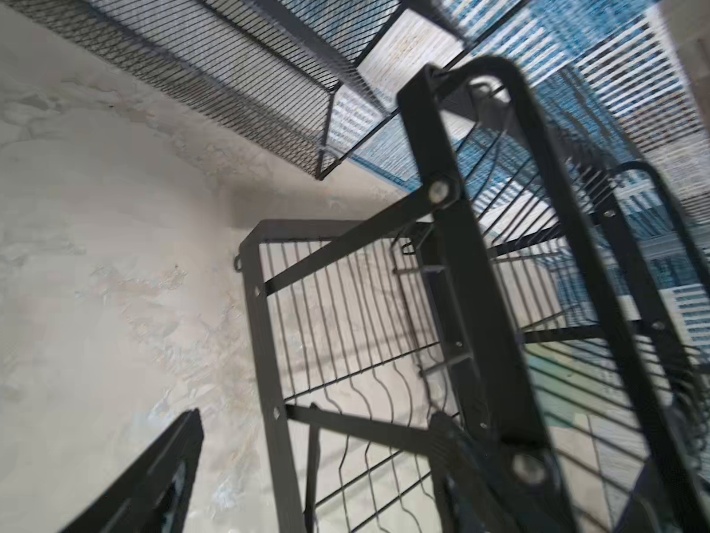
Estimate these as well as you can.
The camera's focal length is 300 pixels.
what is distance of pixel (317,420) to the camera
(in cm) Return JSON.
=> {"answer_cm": 20.0}
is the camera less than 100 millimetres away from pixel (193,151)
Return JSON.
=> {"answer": false}
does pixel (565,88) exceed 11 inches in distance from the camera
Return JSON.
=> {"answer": true}
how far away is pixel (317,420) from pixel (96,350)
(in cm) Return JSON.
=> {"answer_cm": 18.5}
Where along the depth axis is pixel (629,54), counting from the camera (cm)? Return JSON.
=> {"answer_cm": 38.0}
